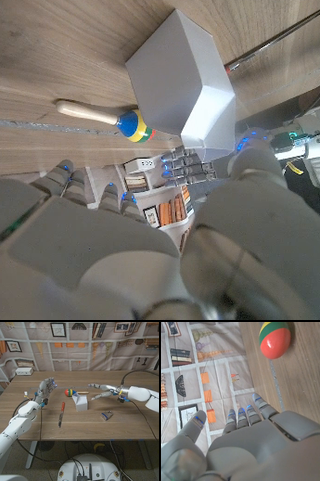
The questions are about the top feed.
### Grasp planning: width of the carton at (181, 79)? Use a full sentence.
From the image, the width of the carton at (181, 79) is estimated at 3.6 inches.

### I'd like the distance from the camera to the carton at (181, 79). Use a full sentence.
The photo places the carton at (181, 79) at a depth of 7.3 inches.

